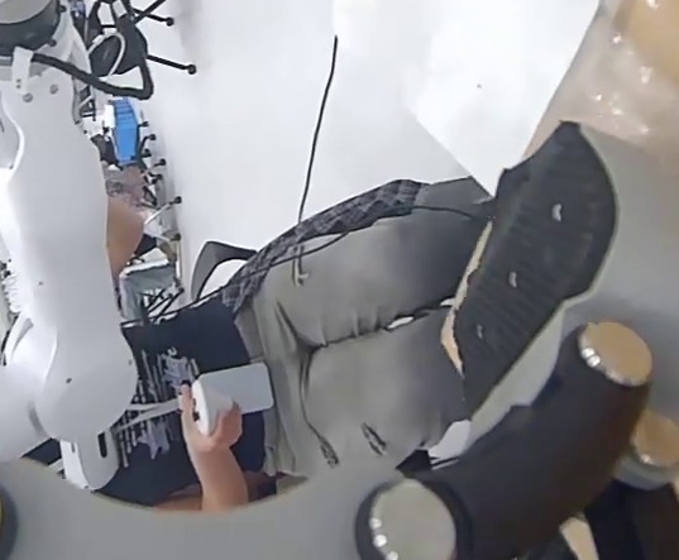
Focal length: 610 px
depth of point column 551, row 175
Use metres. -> Approximately 0.090 metres.
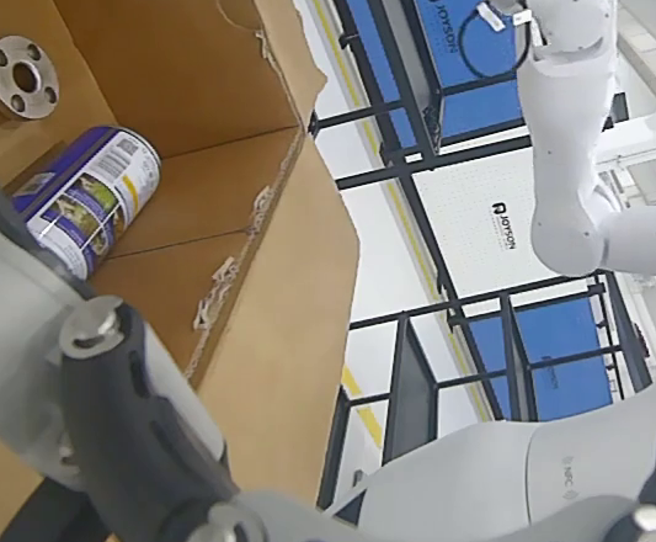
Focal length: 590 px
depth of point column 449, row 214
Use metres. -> Approximately 3.552 metres.
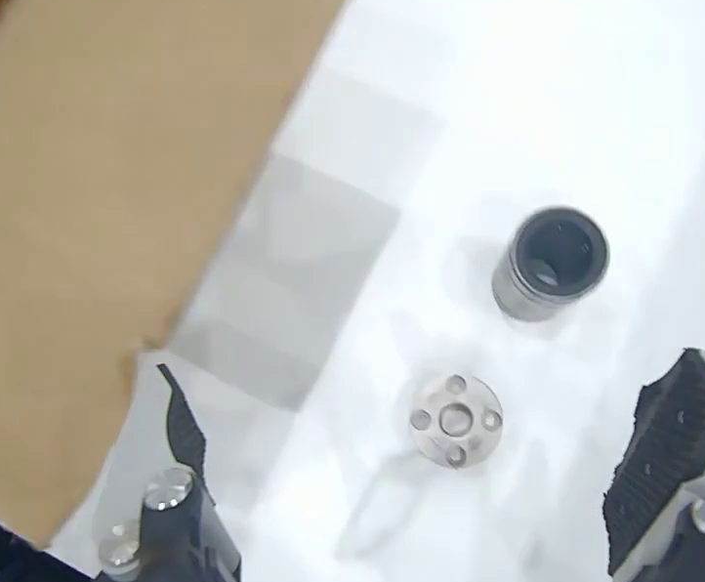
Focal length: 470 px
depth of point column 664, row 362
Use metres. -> Approximately 0.270 metres.
